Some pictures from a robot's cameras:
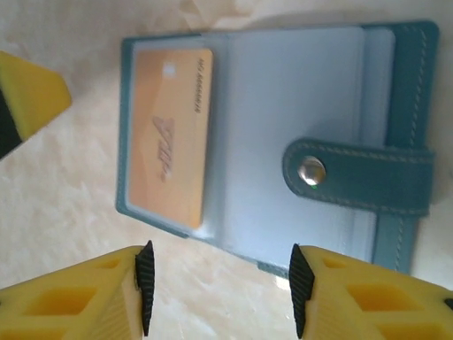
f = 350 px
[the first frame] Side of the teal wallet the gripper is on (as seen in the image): left
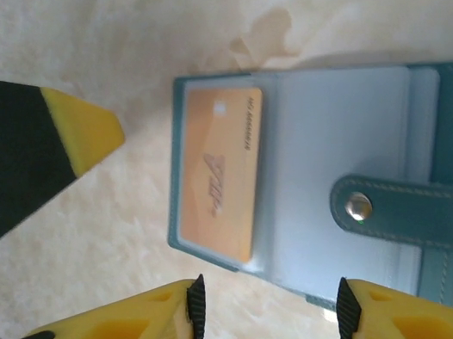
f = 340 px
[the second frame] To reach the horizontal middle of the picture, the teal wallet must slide left.
